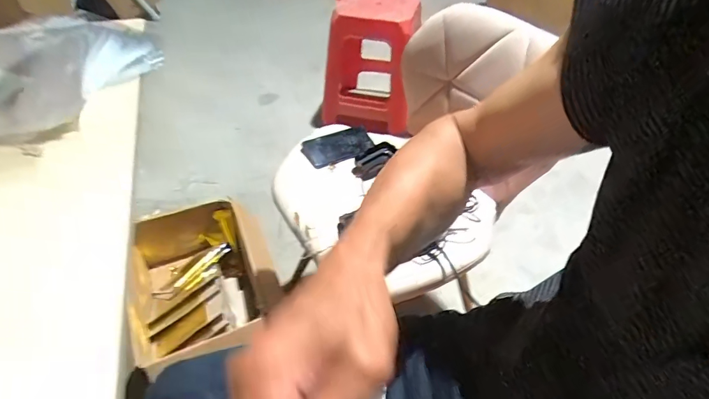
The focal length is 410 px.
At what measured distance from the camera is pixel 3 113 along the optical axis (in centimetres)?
39.4

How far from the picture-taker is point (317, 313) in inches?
8.19

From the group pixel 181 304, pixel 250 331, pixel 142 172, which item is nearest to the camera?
pixel 250 331

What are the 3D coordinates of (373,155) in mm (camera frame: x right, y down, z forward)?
(43, -96, 911)

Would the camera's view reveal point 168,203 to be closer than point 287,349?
No

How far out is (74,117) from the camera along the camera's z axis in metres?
0.40

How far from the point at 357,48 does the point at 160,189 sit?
0.93m

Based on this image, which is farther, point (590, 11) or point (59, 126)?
point (59, 126)

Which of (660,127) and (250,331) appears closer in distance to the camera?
(660,127)

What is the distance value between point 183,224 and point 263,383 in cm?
107.0

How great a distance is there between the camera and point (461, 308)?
1216 mm

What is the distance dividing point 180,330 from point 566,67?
980 mm

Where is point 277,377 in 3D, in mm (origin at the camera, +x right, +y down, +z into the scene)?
(-34, 78, 182)

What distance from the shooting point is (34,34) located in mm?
556

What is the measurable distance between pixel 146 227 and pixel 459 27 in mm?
910

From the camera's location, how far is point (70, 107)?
0.39 m

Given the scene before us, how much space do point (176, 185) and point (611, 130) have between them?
1462 millimetres

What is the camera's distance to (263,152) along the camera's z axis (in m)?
1.69

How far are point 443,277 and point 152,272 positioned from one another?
37.89 inches

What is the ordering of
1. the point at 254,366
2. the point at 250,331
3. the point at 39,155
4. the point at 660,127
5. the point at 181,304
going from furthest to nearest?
the point at 181,304, the point at 250,331, the point at 39,155, the point at 660,127, the point at 254,366

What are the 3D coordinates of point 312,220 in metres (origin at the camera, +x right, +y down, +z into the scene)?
(-0.078, 0.039, 0.776)

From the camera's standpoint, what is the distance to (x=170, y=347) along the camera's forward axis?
38.24 inches

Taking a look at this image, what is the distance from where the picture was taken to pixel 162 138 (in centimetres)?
141.1
